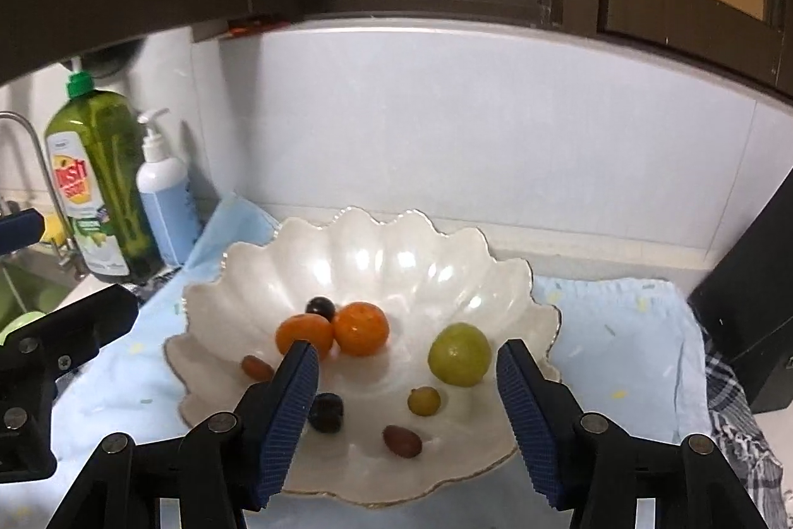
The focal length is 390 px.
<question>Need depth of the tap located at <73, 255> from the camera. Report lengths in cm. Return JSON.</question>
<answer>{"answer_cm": 39.3}</answer>
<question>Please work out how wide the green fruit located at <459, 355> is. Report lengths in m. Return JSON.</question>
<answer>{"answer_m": 0.044}</answer>
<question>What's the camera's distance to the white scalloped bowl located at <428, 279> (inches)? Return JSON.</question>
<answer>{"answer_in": 14.4}</answer>
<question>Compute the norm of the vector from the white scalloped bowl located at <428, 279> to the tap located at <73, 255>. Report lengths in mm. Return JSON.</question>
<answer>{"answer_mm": 484}</answer>
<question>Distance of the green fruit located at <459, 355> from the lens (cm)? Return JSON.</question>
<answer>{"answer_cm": 26.8}</answer>
